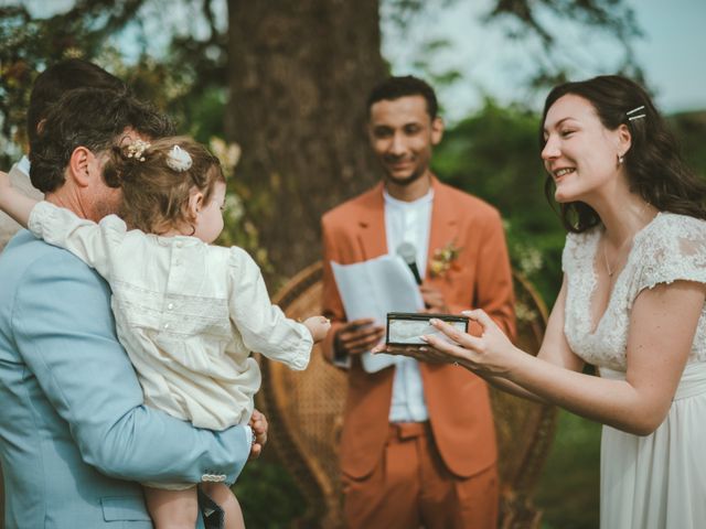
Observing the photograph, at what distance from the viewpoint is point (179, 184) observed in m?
2.10

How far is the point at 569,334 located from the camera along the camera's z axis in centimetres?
284

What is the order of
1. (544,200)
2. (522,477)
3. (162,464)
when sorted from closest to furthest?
(162,464) < (522,477) < (544,200)

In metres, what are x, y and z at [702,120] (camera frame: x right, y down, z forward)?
(3.59, -1.48, 7.71)

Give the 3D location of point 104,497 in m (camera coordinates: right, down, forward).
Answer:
(-0.65, 0.61, 1.96)

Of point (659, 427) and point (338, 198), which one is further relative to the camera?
point (338, 198)

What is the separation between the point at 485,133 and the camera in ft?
23.5

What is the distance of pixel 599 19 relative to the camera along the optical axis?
18.5 feet

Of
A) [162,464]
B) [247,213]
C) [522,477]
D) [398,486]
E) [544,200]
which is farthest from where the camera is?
[544,200]

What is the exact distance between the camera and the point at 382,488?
349cm

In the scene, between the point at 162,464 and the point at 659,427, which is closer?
the point at 162,464

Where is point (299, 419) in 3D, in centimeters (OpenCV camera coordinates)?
(-32, 94, 453)

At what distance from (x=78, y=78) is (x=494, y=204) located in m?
4.29

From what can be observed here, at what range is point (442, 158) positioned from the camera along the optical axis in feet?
22.1

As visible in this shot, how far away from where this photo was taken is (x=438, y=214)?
3.65 metres

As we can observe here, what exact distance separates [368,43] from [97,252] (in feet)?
13.3

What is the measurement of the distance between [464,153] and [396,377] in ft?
12.9

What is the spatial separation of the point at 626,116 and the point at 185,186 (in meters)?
1.59

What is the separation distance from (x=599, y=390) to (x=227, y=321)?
48.9 inches

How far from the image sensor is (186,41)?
596 cm

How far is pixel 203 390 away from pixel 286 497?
3301mm

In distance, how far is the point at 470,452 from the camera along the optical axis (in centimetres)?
346

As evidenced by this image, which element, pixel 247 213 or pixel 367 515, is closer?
pixel 367 515
